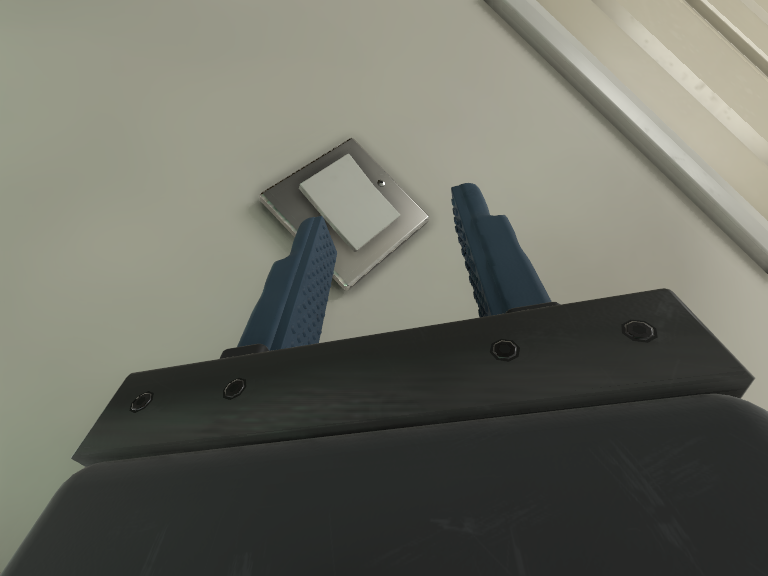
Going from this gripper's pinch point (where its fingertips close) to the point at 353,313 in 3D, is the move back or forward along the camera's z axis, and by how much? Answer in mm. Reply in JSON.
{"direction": "forward", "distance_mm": 79}

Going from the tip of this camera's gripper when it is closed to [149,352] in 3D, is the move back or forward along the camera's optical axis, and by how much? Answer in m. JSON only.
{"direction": "forward", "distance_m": 0.042}

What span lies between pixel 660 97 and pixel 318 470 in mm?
554

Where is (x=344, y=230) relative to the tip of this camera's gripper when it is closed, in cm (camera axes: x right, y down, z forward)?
(-2.8, -0.9, 7.9)

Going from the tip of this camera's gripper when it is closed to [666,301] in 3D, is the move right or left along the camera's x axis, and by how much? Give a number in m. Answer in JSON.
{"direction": "right", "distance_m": 0.045}

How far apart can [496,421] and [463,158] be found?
0.283m

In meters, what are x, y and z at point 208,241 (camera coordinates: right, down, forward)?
(-0.110, -0.029, 0.219)

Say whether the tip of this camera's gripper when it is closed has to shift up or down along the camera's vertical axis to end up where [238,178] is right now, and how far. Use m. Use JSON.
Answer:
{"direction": "up", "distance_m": 0.046}

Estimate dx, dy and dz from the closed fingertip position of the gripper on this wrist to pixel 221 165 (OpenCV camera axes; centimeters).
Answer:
(-11.3, -5.5, 8.8)

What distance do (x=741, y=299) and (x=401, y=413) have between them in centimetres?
43.7

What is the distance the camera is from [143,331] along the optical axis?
19.4cm

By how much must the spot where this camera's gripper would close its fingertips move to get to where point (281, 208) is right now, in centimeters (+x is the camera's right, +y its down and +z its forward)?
(-6.9, -2.3, 7.7)

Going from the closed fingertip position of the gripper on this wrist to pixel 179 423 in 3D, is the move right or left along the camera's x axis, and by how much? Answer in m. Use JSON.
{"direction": "left", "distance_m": 0.040}

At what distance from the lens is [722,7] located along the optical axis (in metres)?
0.543

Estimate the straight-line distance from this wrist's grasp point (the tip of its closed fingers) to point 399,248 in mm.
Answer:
104

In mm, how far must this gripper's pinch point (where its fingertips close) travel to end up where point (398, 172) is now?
140

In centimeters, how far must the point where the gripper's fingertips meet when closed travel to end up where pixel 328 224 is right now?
9.2

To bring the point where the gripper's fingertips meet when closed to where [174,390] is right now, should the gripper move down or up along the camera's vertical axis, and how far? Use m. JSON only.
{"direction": "down", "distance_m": 0.049}

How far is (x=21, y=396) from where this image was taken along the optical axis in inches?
6.75

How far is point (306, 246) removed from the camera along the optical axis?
131 millimetres
